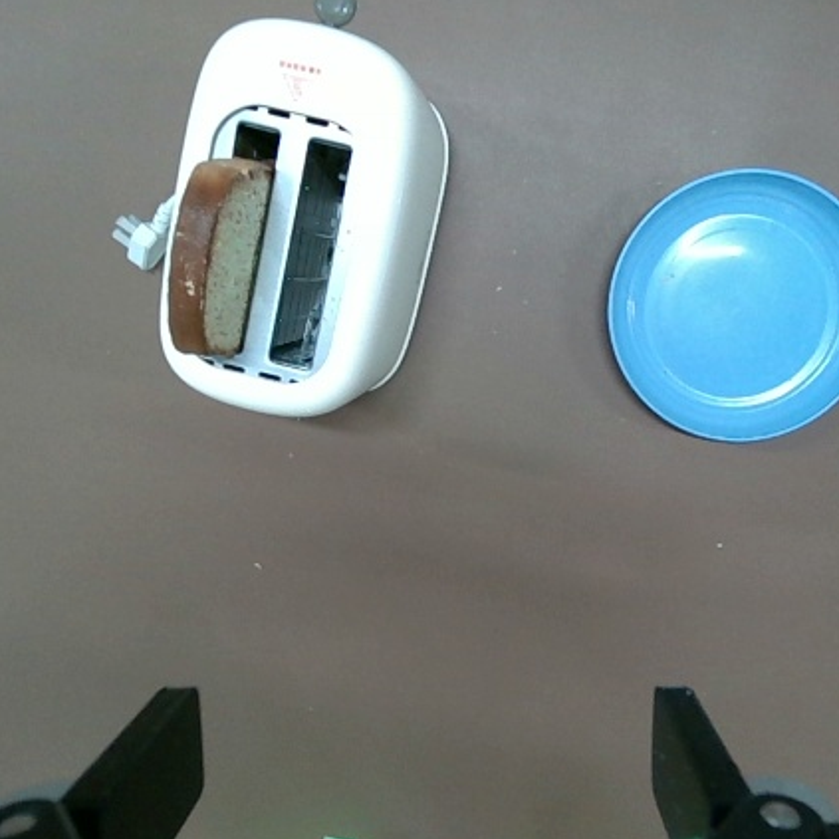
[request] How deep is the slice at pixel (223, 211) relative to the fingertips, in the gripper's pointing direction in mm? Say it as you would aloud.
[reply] Two hundred twenty-five millimetres.
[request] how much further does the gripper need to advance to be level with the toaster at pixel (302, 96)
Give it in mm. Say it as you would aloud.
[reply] Two hundred seventy-two millimetres.
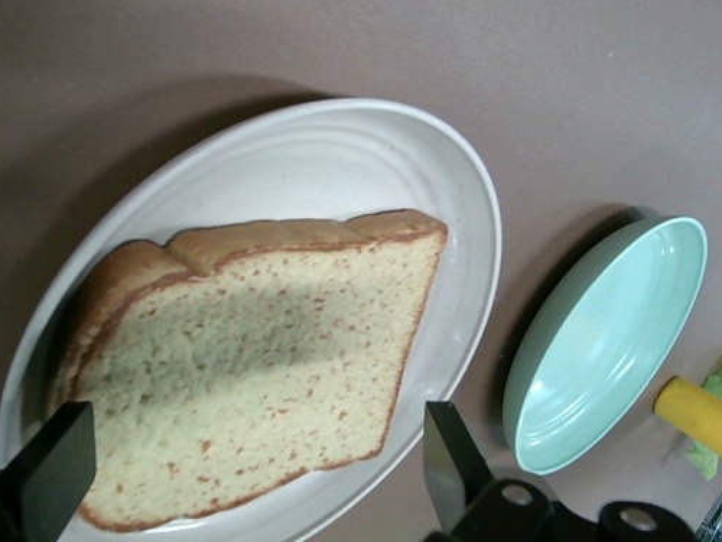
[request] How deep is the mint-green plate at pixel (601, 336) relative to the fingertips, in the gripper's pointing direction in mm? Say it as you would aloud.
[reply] Two hundred forty-two millimetres.
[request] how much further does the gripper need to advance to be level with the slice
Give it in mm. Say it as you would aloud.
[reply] Twenty-one millimetres.
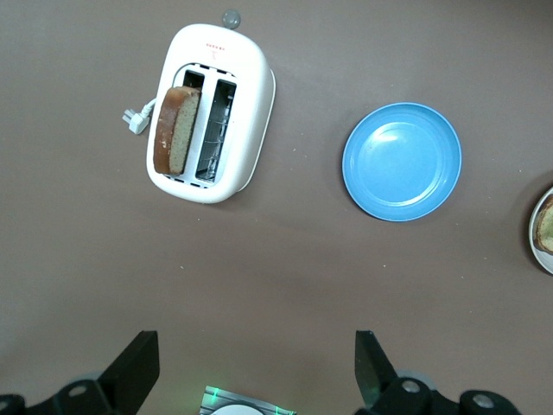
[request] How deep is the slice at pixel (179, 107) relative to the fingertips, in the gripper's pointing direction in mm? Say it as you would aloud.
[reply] Two hundred nine millimetres.
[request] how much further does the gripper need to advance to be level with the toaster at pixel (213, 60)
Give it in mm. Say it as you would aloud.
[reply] Two hundred sixty millimetres.
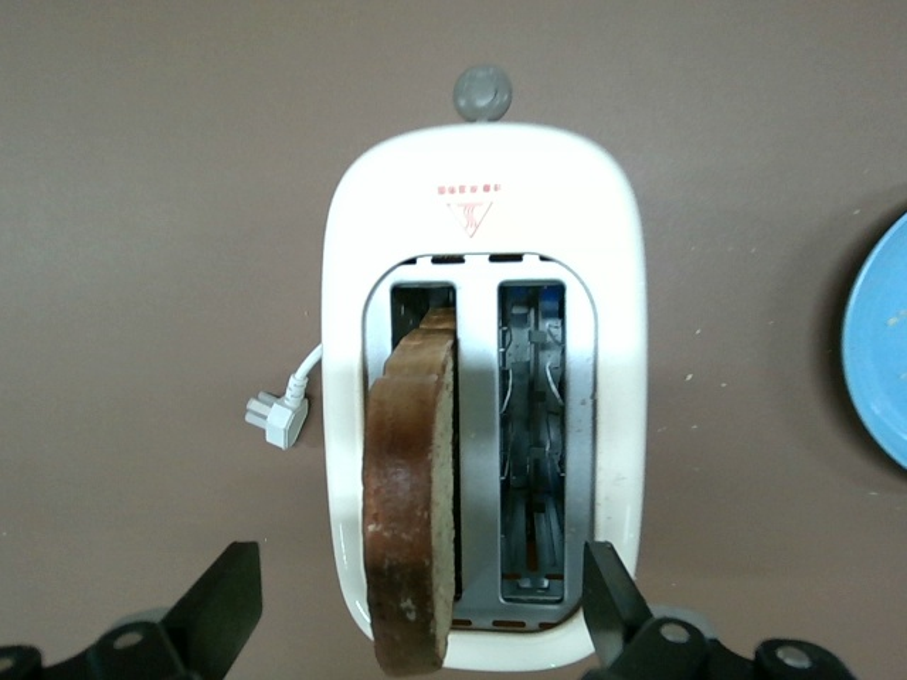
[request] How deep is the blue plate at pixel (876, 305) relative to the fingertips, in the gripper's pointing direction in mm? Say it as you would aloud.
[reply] One hundred seventy-two millimetres.
